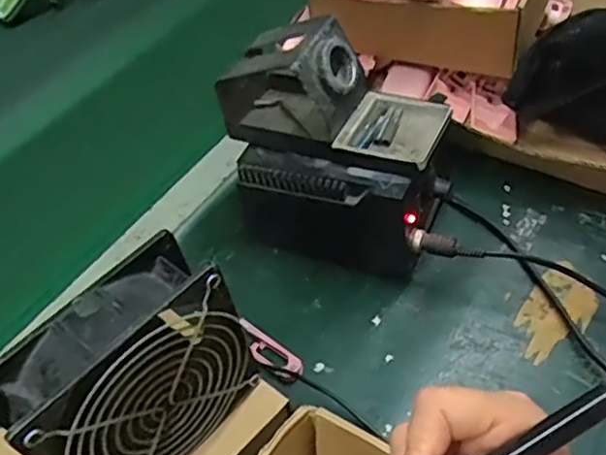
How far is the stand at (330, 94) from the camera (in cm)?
47.4
